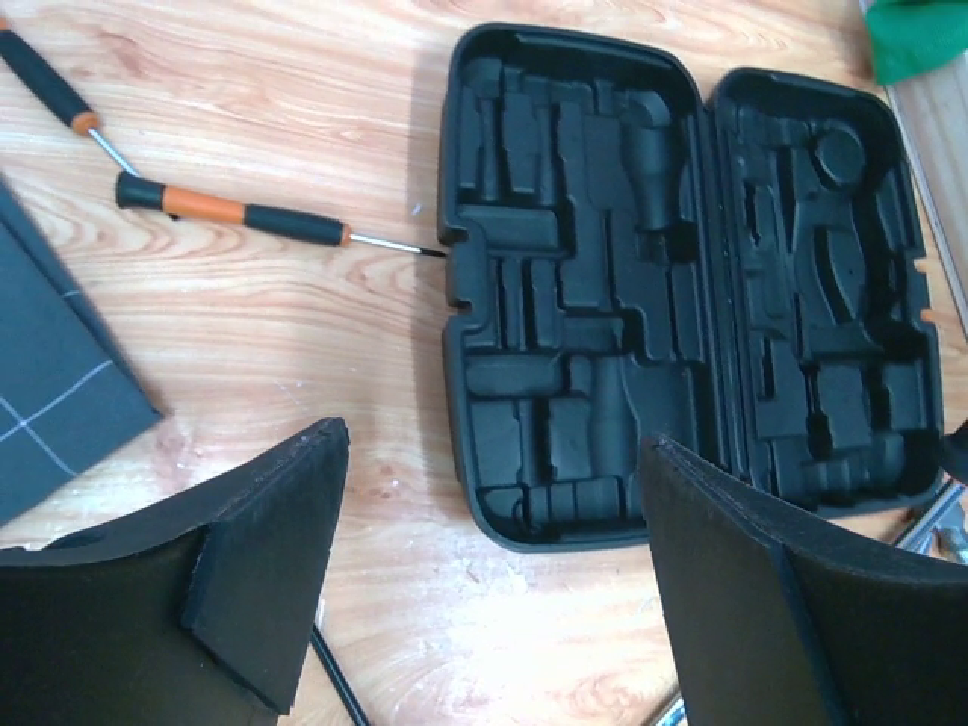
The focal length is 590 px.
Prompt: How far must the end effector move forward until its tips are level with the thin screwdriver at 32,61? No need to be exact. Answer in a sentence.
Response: Depth-wise, along the approach, the thin screwdriver at 32,61 lies in front of the fingers by 17 cm.

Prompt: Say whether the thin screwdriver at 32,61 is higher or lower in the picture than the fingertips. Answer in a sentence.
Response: In the picture, the thin screwdriver at 32,61 appears higher than the fingertips.

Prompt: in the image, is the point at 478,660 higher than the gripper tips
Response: No.

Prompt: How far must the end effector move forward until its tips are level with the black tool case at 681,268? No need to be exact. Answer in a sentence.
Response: Depth-wise, along the approach, the black tool case at 681,268 lies in front of the fingers by 16 cm.

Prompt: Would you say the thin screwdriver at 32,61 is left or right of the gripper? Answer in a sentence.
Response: In this image, the thin screwdriver at 32,61 sits on the gripper's left.

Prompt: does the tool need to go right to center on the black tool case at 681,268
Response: yes

